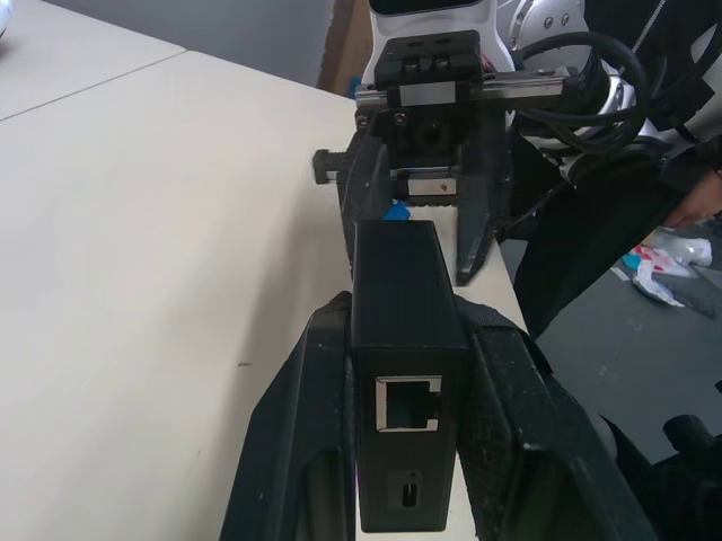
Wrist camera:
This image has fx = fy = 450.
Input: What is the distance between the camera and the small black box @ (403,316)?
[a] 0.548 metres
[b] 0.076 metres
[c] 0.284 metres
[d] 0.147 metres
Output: [b]
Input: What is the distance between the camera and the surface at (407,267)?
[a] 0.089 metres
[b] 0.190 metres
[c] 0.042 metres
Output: [a]
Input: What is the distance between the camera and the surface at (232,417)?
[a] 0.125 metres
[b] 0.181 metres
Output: [b]
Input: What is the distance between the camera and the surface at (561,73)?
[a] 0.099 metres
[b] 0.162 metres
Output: [b]
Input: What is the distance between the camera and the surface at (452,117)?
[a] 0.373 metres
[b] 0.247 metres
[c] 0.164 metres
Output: [c]
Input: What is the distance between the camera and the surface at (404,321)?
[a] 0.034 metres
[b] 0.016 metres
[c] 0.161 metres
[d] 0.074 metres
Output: [d]
